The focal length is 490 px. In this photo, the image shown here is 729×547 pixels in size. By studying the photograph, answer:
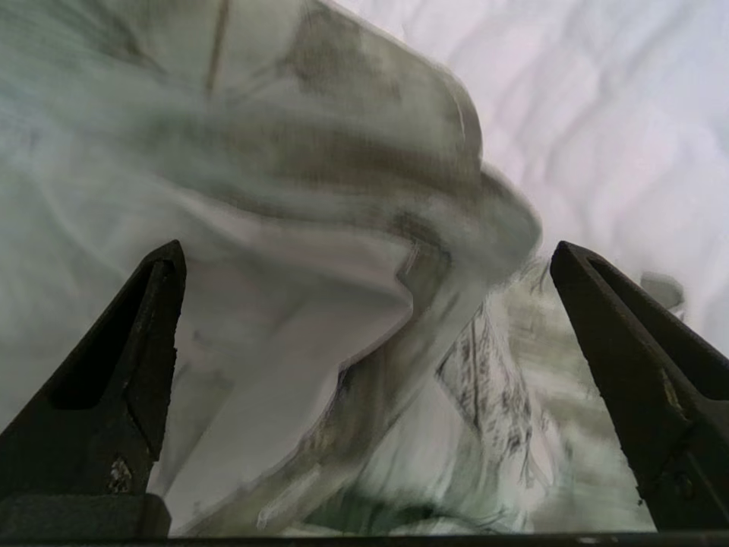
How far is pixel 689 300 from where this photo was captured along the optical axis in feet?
0.73

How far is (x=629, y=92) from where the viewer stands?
0.25 metres

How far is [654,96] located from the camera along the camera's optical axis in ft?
0.80

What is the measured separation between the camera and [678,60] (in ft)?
0.79

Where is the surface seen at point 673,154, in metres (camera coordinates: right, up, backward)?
(0.144, 0.056, -0.237)

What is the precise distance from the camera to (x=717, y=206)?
22.1 centimetres

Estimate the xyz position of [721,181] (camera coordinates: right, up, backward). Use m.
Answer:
(0.155, 0.040, -0.222)

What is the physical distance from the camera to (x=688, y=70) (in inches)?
9.30

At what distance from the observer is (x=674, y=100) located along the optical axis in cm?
23.9

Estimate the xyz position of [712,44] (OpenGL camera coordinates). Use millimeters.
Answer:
(157, 104, -230)

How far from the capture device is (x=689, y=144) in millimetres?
233

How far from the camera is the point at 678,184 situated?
0.23 m
